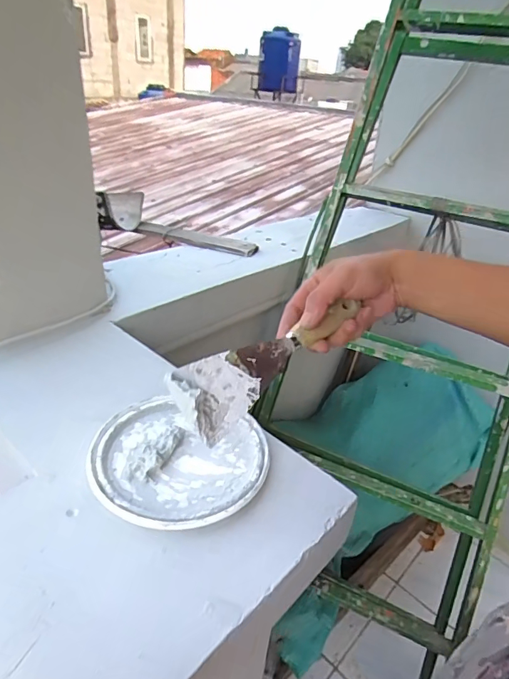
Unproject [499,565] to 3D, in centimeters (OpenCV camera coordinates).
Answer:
(74.7, 68.8, 137.6)

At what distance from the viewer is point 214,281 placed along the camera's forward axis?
2.795ft

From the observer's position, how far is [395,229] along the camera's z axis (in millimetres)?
1254

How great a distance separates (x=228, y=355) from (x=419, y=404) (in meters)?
1.077

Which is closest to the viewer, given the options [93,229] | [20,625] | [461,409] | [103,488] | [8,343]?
[20,625]

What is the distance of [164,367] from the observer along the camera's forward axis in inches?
23.58

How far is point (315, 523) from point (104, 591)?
0.185 m

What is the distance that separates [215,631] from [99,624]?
0.272ft

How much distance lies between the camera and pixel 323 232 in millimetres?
886

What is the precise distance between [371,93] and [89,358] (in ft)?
2.345

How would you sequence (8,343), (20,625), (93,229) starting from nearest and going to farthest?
(20,625) → (8,343) → (93,229)

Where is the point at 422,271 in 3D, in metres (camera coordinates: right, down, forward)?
(0.156, -0.063, 0.410)

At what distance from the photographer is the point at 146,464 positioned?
438 millimetres

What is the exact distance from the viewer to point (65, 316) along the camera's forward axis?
67.0 centimetres

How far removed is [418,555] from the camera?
1.384m

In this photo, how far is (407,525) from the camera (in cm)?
129.9

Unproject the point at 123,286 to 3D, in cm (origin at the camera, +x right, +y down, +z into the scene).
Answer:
(-23.8, -9.7, 80.4)

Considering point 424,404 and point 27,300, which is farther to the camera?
point 424,404

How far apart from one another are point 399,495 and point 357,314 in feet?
2.227

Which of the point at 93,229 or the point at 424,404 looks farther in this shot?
the point at 424,404

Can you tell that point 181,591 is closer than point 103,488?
Yes

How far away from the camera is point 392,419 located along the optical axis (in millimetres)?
1330

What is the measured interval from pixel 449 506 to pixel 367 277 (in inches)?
29.84
